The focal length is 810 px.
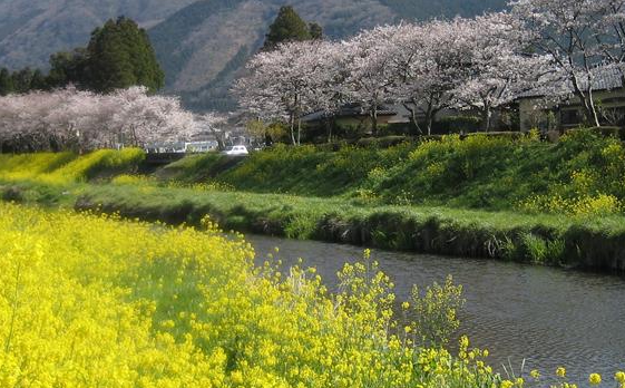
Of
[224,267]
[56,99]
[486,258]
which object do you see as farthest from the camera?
[56,99]

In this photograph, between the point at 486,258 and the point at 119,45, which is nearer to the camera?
the point at 486,258

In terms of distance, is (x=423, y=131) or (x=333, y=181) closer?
(x=333, y=181)

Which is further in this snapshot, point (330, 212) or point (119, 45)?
point (119, 45)

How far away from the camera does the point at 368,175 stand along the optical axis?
31.8 metres

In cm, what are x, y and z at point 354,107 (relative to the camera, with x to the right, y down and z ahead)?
(298, -615, 5790)

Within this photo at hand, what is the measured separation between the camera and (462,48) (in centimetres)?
4175

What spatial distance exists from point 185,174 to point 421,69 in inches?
535

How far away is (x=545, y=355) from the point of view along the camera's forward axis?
34.4ft

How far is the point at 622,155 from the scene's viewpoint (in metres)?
23.7

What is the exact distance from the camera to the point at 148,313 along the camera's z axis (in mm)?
8615

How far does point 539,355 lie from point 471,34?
108 ft

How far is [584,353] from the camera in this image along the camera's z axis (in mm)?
10610

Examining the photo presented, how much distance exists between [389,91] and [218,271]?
116ft

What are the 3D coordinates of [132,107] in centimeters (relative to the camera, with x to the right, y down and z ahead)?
(-1298, -620, 5741)

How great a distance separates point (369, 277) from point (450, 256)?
366 cm

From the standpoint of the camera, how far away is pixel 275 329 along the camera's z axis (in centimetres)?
792

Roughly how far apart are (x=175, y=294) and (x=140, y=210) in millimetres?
20389

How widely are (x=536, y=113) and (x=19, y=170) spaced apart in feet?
110

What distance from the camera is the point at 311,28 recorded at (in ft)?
203

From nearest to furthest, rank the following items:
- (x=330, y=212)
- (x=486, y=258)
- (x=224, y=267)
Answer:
(x=224, y=267) < (x=486, y=258) < (x=330, y=212)

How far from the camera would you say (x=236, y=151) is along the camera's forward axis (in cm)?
5295

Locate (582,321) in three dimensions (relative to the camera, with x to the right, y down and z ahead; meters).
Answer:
(3.96, 1.87, 12.48)
